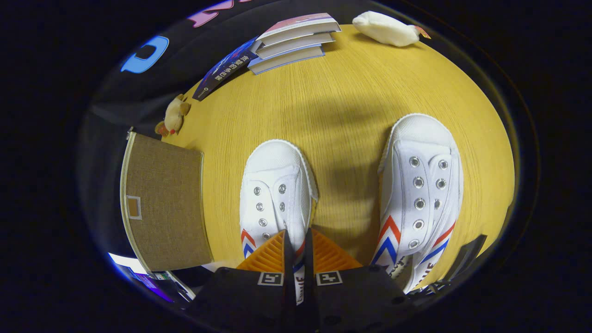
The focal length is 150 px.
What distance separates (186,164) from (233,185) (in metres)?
0.121

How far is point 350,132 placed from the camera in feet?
0.539

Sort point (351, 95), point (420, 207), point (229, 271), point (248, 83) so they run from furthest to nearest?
point (248, 83) → point (351, 95) → point (420, 207) → point (229, 271)

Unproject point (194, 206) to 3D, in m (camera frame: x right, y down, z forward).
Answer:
(-0.205, 0.076, 0.234)

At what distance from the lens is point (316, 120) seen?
185 mm

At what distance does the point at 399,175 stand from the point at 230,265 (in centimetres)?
30.9

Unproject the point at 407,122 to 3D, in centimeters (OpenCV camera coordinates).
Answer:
(9.6, -5.2, 10.4)

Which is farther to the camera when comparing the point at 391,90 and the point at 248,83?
the point at 248,83

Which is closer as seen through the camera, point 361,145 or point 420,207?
point 420,207

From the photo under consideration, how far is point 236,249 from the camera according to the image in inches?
8.17

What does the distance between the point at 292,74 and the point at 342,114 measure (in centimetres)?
14.4

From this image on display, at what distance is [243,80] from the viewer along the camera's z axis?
280mm

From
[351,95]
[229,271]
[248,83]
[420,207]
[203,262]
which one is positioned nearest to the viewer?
[229,271]

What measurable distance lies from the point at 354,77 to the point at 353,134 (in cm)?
11.5

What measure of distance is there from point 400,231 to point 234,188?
0.228 m

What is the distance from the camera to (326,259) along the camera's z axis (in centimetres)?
8.8

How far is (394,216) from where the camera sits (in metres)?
0.093

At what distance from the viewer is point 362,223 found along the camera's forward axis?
0.482 ft

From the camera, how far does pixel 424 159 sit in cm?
9.2

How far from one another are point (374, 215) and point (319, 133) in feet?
0.417

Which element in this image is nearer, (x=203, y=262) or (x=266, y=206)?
(x=266, y=206)

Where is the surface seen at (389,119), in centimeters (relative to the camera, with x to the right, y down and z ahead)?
(10.5, -7.2, 14.6)

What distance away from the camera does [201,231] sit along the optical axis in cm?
23.2
